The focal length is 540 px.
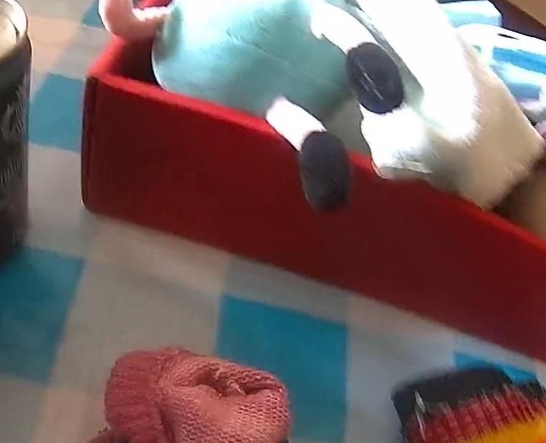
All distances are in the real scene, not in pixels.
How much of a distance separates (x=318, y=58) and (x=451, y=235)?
0.08 meters

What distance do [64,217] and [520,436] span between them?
0.20m

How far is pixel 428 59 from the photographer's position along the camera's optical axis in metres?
0.15

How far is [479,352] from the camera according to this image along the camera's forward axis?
233 millimetres

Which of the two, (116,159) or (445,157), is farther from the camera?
(116,159)

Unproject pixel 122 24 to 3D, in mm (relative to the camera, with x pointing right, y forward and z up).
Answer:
(-48, 168, 68)

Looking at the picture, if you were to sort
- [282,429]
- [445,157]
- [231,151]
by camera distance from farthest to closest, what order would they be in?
[231,151]
[445,157]
[282,429]

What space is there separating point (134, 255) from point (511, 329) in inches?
6.74

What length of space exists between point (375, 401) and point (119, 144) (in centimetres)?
13.7

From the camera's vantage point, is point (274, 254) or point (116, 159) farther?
point (274, 254)

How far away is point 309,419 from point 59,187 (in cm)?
13.9

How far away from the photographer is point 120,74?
0.18 meters

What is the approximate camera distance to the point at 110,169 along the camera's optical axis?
0.633ft

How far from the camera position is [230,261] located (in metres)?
0.22

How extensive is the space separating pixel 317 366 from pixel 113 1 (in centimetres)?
15.1

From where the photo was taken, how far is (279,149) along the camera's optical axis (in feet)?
0.58

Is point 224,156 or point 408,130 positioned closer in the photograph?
point 408,130

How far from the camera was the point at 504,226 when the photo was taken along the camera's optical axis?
0.18m

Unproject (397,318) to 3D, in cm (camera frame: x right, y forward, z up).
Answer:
(5.5, 23.0, -4.1)

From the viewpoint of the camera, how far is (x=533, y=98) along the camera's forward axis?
213mm

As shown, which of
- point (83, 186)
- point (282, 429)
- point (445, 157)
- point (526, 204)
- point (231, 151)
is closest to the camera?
point (282, 429)

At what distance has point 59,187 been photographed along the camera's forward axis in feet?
0.70

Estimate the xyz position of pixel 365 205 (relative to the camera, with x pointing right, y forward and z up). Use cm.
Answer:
(3.3, 18.9, 0.6)
